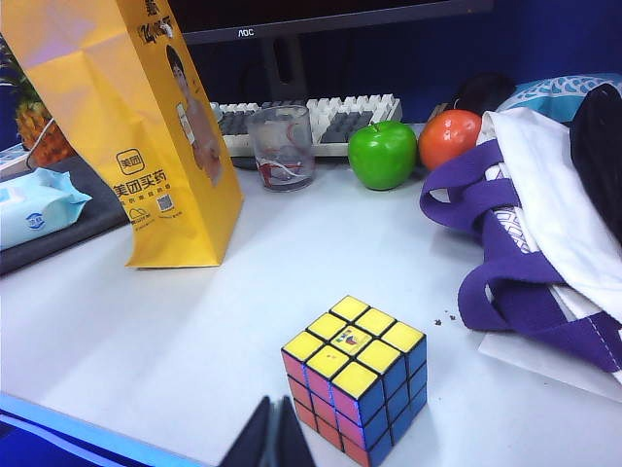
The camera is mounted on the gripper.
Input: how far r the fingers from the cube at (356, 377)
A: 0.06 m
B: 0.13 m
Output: B
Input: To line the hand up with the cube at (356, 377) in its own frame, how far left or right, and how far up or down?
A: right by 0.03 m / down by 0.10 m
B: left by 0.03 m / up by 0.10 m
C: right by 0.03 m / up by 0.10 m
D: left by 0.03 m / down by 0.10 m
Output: A
